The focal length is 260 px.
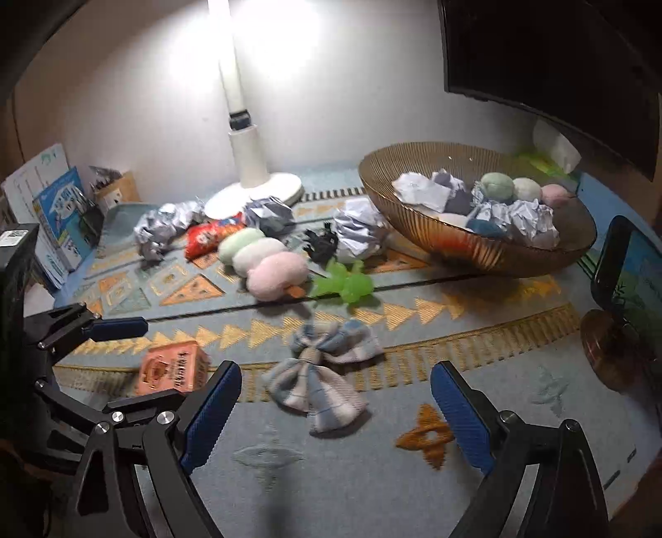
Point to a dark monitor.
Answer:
(538,50)

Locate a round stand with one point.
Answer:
[610, 355]

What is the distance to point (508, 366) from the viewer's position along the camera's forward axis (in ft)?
0.483

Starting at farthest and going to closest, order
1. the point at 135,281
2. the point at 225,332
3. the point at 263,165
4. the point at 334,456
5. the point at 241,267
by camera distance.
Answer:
1. the point at 263,165
2. the point at 135,281
3. the point at 241,267
4. the point at 225,332
5. the point at 334,456

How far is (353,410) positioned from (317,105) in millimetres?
440

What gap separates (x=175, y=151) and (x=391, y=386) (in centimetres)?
51.9

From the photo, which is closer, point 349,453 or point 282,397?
point 349,453

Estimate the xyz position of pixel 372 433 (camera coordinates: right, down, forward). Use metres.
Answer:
(0.023, 0.083, 0.133)

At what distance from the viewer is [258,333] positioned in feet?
0.637

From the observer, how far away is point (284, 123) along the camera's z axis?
36.4cm

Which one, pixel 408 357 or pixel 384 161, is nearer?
pixel 408 357

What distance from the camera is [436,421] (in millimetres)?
132

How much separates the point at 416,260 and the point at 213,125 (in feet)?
1.354

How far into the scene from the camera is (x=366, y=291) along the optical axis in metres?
0.198

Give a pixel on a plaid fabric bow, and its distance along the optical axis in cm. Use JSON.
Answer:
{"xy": [323, 373], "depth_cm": 15.1}

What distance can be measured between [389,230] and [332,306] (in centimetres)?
9.2

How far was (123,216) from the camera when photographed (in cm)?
35.6

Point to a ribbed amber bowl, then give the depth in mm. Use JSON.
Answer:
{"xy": [497, 253], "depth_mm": 144}

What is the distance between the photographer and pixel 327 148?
0.403 metres

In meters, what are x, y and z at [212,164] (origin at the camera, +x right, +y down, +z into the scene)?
(-0.228, -0.242, 0.397)

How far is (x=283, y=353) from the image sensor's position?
0.179 meters
